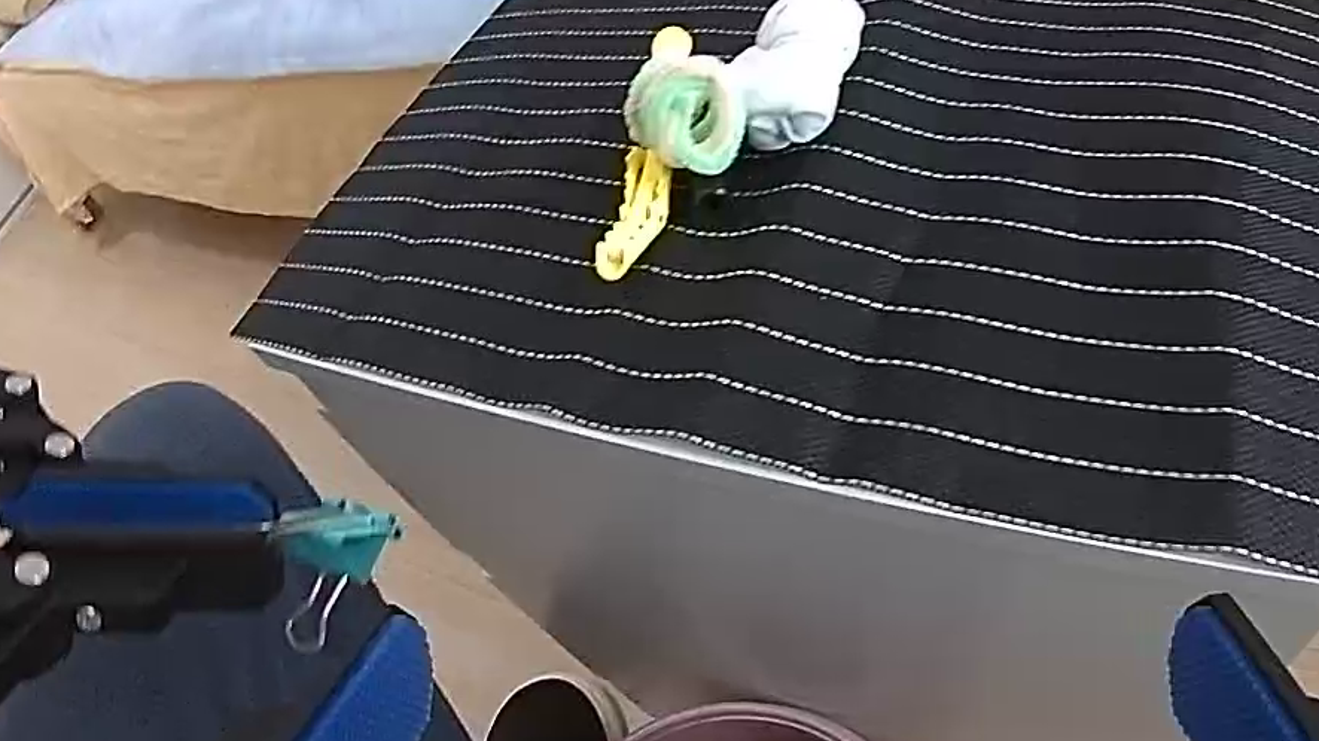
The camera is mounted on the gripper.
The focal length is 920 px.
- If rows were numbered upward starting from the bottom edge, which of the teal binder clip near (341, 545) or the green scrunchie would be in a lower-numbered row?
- the teal binder clip
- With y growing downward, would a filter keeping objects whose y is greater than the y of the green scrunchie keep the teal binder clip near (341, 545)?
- yes
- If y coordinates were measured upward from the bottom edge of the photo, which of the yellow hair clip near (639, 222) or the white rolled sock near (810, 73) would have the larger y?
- the white rolled sock
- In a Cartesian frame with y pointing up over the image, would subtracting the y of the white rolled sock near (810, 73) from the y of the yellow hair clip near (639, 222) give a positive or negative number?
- negative
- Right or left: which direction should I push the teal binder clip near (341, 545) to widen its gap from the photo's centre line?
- left
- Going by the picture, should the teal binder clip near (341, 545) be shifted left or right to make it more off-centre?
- left
